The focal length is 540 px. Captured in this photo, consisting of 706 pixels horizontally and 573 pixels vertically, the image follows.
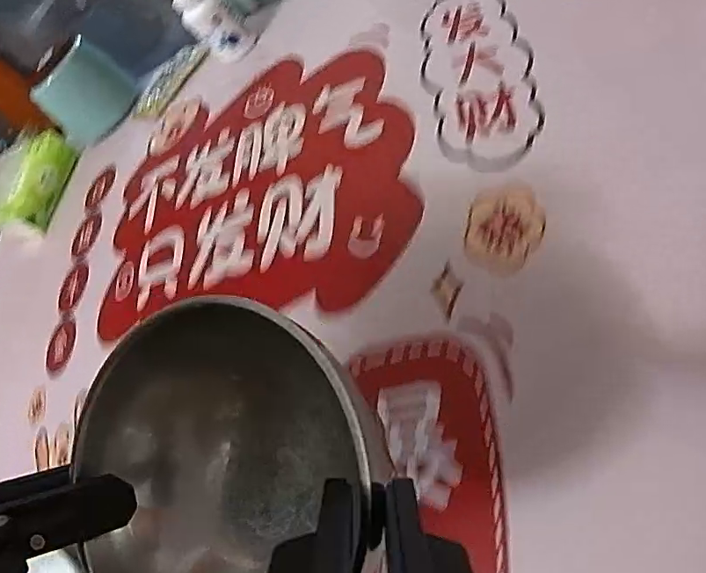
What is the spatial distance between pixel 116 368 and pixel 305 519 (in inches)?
3.01

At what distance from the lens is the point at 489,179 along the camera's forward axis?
33.4 cm

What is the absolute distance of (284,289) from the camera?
1.230ft

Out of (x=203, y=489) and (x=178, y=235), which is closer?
(x=203, y=489)

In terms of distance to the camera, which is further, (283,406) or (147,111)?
(147,111)

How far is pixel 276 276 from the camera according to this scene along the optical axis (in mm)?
384

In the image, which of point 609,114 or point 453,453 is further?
point 609,114

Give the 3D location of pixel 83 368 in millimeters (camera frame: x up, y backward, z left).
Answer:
(-71, -457, 254)

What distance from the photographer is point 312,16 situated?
1.765 ft

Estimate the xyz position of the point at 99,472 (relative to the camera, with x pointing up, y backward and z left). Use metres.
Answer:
(-0.060, -0.158, 0.086)

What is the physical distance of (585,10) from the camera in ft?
1.193

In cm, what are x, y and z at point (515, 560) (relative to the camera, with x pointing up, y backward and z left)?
(-13.2, -22.8, -8.0)

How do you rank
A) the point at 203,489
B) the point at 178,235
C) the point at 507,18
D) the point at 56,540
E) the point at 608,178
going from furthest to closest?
1. the point at 178,235
2. the point at 507,18
3. the point at 608,178
4. the point at 203,489
5. the point at 56,540

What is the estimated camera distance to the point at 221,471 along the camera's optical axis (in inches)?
6.10

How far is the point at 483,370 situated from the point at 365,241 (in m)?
0.125

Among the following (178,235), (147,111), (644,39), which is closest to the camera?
(644,39)

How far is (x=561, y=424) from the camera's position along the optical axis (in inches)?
9.79

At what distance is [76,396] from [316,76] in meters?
0.371

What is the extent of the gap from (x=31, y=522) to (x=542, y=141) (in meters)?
0.339

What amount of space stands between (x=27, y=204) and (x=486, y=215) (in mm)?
583

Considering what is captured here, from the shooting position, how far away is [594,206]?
292 millimetres

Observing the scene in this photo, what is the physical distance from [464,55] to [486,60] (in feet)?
0.070

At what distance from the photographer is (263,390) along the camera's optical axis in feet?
0.500
